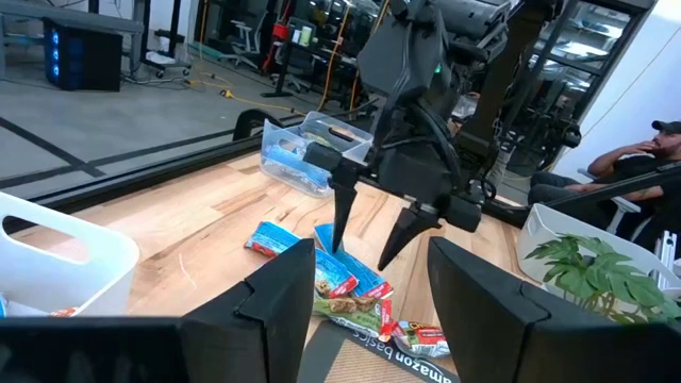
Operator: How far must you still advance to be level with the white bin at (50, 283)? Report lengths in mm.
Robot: 95 mm
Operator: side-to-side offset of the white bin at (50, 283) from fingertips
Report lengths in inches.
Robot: Left 8.1 in
